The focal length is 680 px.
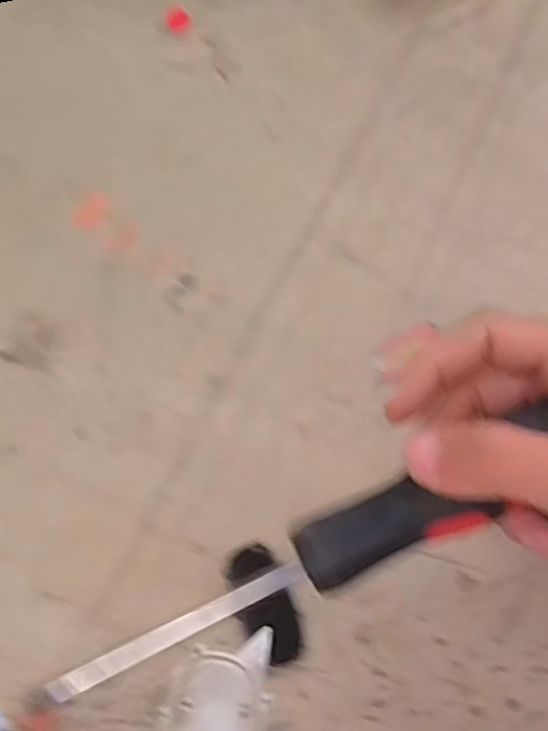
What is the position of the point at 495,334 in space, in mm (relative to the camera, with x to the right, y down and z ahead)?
(75, -10, 230)

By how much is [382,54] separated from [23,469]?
731 mm

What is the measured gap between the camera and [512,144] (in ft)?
3.119

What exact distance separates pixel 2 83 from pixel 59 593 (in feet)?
2.473

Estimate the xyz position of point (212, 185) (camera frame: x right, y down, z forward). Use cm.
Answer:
(-6.6, -21.2, 98.1)

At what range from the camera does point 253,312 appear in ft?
2.819

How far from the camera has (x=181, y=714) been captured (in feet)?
1.098

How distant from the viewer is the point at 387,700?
0.586 m

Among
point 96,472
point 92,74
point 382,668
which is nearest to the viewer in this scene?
point 382,668

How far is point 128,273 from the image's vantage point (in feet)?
3.052

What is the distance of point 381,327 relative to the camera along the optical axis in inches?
32.40

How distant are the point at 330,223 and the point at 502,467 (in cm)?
75.6

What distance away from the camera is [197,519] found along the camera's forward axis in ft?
2.437

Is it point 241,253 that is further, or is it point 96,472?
point 241,253

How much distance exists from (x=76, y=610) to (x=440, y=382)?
1.930 ft

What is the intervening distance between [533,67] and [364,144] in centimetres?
26.7

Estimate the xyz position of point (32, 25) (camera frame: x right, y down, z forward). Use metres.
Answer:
(-0.324, -0.456, 1.210)

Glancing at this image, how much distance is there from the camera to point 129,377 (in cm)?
84.5

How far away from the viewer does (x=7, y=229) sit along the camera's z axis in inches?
39.62

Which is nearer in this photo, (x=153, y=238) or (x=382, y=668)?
(x=382, y=668)

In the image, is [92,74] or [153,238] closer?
[153,238]

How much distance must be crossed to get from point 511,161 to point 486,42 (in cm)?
21.3

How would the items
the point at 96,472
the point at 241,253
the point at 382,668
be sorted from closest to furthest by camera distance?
the point at 382,668, the point at 96,472, the point at 241,253
